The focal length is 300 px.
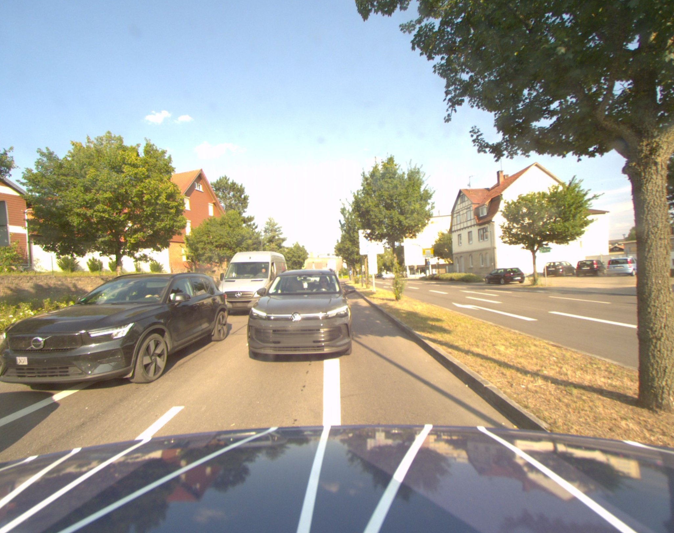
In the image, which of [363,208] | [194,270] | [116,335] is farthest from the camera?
[194,270]

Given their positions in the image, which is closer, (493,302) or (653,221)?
(653,221)

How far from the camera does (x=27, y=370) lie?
334cm

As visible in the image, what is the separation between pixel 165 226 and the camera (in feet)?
50.4

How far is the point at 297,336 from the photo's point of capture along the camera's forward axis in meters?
4.59

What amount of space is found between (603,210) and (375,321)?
85936mm

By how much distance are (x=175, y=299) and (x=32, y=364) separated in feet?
8.31

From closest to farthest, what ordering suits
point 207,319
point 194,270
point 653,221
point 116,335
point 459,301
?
point 653,221 → point 116,335 → point 207,319 → point 459,301 → point 194,270

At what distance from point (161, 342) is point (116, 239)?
1385 cm

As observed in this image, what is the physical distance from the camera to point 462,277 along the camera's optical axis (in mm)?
33949

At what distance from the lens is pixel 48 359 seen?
3421 mm

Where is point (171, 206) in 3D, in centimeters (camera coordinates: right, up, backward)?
(-859, 307, -1529)

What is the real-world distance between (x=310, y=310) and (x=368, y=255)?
16.4 meters

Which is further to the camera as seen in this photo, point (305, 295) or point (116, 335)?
point (305, 295)

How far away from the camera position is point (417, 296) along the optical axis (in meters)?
18.2

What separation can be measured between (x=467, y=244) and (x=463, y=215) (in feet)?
12.7

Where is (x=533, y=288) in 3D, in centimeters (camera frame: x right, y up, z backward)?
(1401, -161, -2190)

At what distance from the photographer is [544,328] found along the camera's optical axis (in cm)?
811

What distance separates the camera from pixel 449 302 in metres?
14.9

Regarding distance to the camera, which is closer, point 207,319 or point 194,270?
point 207,319

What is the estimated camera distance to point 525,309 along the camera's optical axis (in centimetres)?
1176

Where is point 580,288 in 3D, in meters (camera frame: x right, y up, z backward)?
(15.87, -1.44, -20.05)

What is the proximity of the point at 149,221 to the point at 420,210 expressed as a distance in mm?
13509
